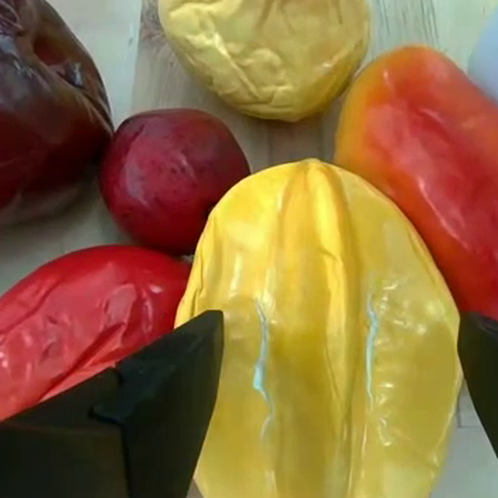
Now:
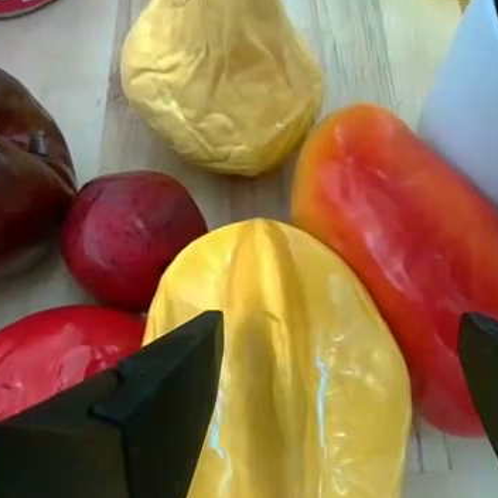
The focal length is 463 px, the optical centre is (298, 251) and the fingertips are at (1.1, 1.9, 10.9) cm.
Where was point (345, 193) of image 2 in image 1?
[398, 136]
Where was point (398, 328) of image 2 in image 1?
[453, 277]
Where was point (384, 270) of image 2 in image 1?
[439, 217]
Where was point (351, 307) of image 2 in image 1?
[405, 255]
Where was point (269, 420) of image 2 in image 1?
[318, 364]
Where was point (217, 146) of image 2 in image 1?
[260, 86]
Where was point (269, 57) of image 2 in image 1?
out of view
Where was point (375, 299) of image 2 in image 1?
[429, 246]
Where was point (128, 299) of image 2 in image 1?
[171, 239]
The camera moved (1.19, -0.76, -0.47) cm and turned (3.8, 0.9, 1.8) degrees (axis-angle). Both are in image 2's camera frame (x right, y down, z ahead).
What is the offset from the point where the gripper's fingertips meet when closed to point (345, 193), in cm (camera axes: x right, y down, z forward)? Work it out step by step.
In image 1: (398, 136)
Lens distortion: small
Without the rotation = (398, 136) rotated by (-3.8, -0.9, -1.8) degrees = (386, 166)
Parallax in x = 386 - 345 = 41 px
Pixels from centre = 386 - 298 = 88 px
Depth = (focal length * move right - pixels from centre * move ahead) / parallax = (463 * 1.19 - 88 * (-0.47)) / 41 = (550.97 - (-41.36)) / 41 = 592.33 / 41 = 14.4 cm
Right of the camera = (x - centre x) * depth / focal length = (345 - 298) * 14.4 / 463 = 1.5 cm
Down from the camera = (y - centre y) * depth / focal length = (193 - 251) * 14.4 / 463 = -1.8 cm
Offset = (right, down, depth) - fingertips = (1.5, -1.8, 14.4) - (1.1, 1.9, 10.9) = (0.4, -3.7, 3.5) cm
If I closed now, would that point be between the fingertips? no
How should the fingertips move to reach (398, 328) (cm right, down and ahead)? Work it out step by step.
In image 1: (453, 277)
Lens distortion: small
Without the rotation = (453, 277) rotated by (-3.8, -0.9, -1.8) degrees = (447, 303)
Parallax in x = 447 - 398 = 49 px
Pixels from centre = 447 - 298 = 149 px
Depth = (focal length * move right - pixels from centre * move ahead) / parallax = (463 * 1.19 - 149 * (-0.47)) / 49 = (550.97 - (-70.03)) / 49 = 621 / 49 = 12.7 cm
Right of the camera = (x - centre x) * depth / focal length = (398 - 298) * 12.7 / 463 = 2.7 cm
Down from the camera = (y - centre y) * depth / focal length = (328 - 251) * 12.7 / 463 = 2.1 cm
Offset = (right, down, depth) - fingertips = (2.7, 2.1, 12.7) - (1.1, 1.9, 10.9) = (1.6, 0.2, 1.8) cm
If I closed now, would that point be between the fingertips? no
